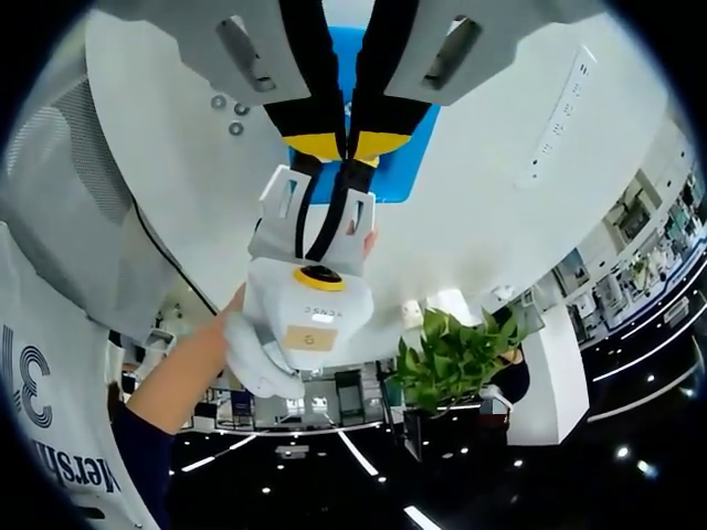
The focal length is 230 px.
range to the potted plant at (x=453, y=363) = 45.5 centimeters
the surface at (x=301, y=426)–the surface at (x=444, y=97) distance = 611.6 centimeters
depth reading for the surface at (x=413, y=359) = 53.7 centimeters
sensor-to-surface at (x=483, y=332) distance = 48.0 centimeters
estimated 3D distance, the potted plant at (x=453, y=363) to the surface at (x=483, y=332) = 10.9 centimeters
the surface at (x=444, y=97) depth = 5.1 centimeters
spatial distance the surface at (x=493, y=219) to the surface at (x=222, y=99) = 44.8 centimeters
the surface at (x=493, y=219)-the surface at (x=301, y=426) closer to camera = The surface at (x=493, y=219)
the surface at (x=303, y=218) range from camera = 15.7 centimeters
